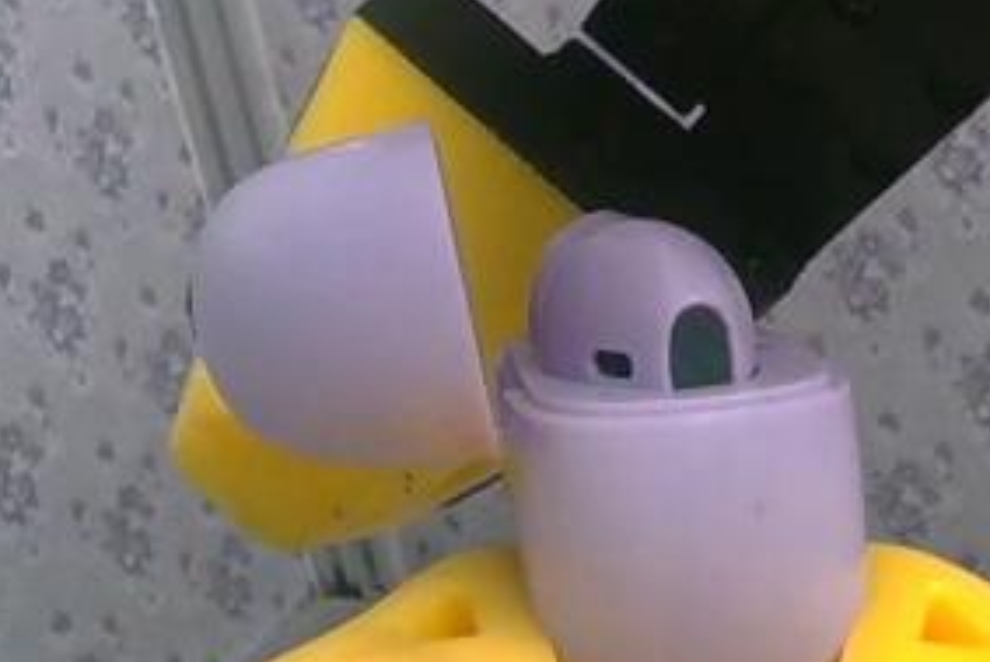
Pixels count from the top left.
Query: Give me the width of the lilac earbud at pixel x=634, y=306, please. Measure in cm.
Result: 1.4 centimeters
